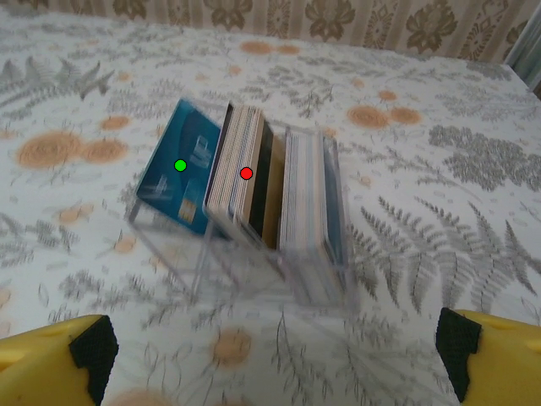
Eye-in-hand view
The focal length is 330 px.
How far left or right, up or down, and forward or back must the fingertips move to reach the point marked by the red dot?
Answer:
Left by 0.013 meters, up by 0.016 meters, forward by 0.083 meters.
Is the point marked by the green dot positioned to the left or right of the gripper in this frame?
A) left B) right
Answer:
A) left
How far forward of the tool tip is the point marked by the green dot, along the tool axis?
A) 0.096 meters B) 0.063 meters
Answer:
A) 0.096 meters
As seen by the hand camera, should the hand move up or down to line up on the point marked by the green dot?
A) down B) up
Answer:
B) up
